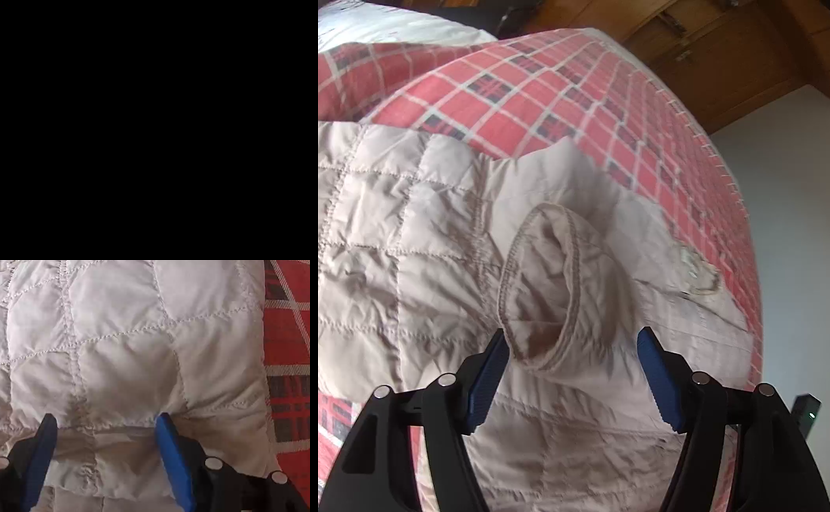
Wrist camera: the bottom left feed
Quick one: depth of the jacket @ [106, 326]?
Looking through the camera, the jacket @ [106, 326] is about 5.1 in away.
At what distance from the camera does point [54, 294] appear?
Seen from the camera, point [54, 294] lies at a depth of 5.2 in.
Calculate the distance from the jacket @ [106, 326] to point [54, 294].
The segment joining the jacket @ [106, 326] and point [54, 294] has a length of 1.7 in.
distance camera point [220, 370]
In this image, the depth of point [220, 370] is roughly 4.8 in.
Along the viewing direction, how far away is point [205, 360]?
The distance between the camera and point [205, 360] comes out to 4.9 in.
What is the distance between the camera and point [246, 351]?
Point [246, 351] is at a depth of 4.8 in.
From this vantage point, how far off is point [86, 354]?
The depth at point [86, 354] is 5.2 in.
